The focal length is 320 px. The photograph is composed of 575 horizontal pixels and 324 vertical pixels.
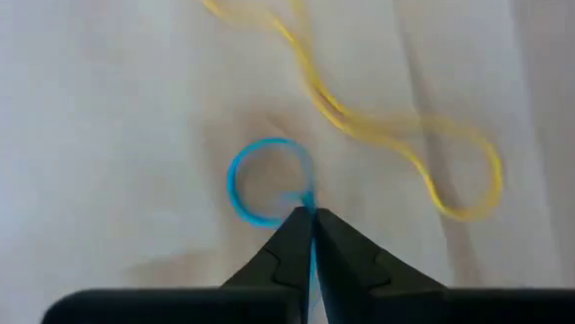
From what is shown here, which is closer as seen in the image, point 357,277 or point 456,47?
point 357,277

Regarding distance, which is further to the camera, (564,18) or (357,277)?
(564,18)

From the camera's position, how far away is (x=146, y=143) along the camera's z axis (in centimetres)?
12.2

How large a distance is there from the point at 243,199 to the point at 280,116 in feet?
0.117

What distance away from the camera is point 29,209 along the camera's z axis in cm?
12.0

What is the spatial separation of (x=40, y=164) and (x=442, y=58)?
0.531 ft

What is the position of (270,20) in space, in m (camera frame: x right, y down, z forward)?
(-0.007, -0.054, 0.122)

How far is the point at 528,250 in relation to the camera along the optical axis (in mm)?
137

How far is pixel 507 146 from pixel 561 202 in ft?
0.115

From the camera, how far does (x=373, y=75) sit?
12.7 centimetres

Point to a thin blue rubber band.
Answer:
(260, 181)

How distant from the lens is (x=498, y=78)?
131mm

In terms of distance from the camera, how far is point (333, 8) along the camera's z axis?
124mm

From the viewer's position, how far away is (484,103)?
131mm

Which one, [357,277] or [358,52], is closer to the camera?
[357,277]

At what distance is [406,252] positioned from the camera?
13.3 centimetres

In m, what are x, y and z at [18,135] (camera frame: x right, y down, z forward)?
(-0.102, -0.010, 0.118)

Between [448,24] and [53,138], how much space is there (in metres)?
0.159
